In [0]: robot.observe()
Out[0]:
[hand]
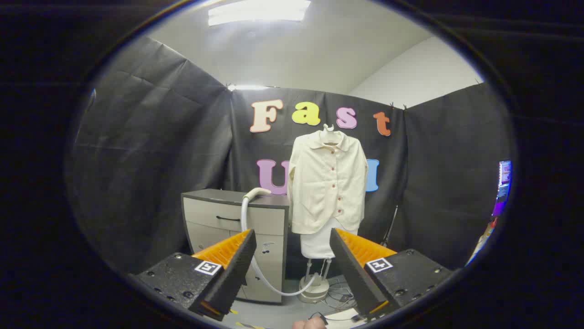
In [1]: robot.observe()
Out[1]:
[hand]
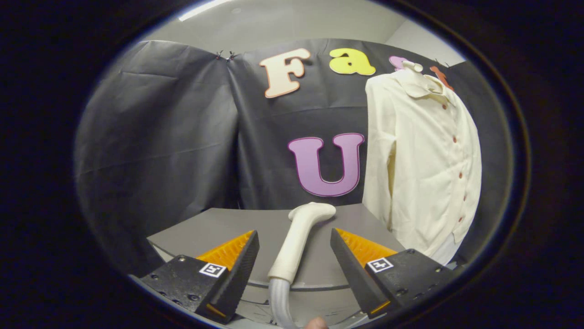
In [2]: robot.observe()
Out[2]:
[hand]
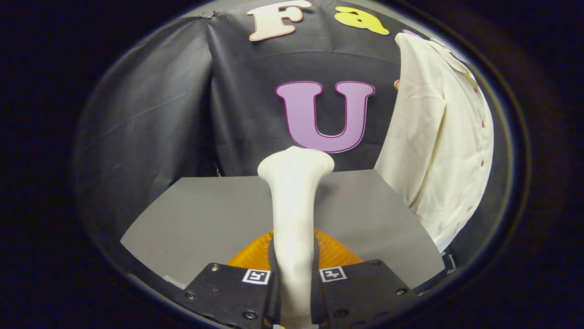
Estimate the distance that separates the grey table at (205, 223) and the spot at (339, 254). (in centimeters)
Roughly 19.6 centimeters
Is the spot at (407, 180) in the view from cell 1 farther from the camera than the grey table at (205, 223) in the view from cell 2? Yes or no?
Yes
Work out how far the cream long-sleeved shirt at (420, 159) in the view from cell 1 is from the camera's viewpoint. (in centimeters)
Roughly 21.2 centimeters
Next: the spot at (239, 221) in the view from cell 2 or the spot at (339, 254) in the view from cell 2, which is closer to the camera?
The spot at (339, 254) in the view from cell 2
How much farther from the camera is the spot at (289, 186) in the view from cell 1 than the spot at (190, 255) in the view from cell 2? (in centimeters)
53.9 centimeters
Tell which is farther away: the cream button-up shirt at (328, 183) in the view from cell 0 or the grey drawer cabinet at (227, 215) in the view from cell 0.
The cream button-up shirt
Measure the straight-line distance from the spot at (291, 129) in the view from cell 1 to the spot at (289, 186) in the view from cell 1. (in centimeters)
Roughly 28.5 centimeters
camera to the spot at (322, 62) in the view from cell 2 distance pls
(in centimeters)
Roughly 34.6 centimeters
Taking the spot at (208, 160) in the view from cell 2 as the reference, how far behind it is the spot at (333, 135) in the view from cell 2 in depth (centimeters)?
Roughly 8.8 centimeters
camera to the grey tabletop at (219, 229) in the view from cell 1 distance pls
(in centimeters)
Roughly 29.5 centimeters
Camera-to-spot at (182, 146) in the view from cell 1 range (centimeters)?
Roughly 37.4 centimeters
